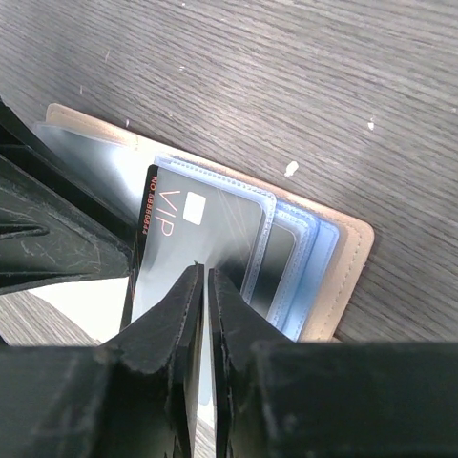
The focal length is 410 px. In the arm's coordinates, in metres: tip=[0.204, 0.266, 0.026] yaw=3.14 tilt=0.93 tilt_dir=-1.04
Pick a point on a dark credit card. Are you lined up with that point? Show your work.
Dark credit card: pixel (198, 221)
Going straight down, the gripper lands at: (228, 268)
Gap right in the picture: about -0.006 m
Gap up in the picture: about 0.019 m
Picture right, in the arm's axes = (cos(yaw), sin(yaw)) = (cos(3.14), sin(3.14)) = (-1.000, 0.002)
Picture up, in the arm's axes = (-sin(yaw), cos(yaw)) = (-0.002, -1.000)
Move = gap right * picture right + gap up * picture up = -0.006 * (-1.000, 0.002) + 0.019 * (-0.002, -1.000) = (0.006, -0.019) m
Goal = tip + move = (0.204, 0.266) + (0.006, -0.019) = (0.210, 0.247) m
Length of the move = sqrt(0.006^2 + (-0.019)^2) = 0.01992 m
Lined up (within 0.02 m)? 0.01992 < 0.02, so yes
